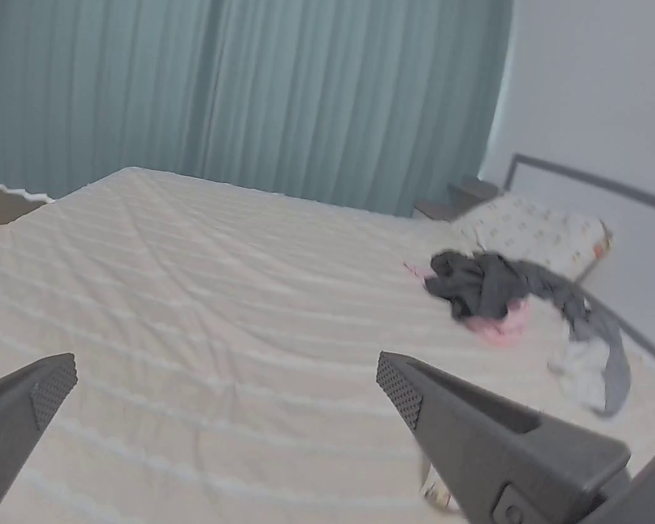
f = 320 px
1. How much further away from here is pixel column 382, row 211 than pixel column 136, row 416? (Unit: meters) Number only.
1.65
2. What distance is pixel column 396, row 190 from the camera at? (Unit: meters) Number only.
1.96
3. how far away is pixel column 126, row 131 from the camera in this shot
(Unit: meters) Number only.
1.47
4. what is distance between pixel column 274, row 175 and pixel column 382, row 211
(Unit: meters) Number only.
0.69
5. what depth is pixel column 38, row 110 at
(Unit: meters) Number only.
1.26
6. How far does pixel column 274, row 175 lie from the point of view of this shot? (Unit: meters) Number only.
1.76
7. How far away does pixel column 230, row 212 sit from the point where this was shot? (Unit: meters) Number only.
1.11
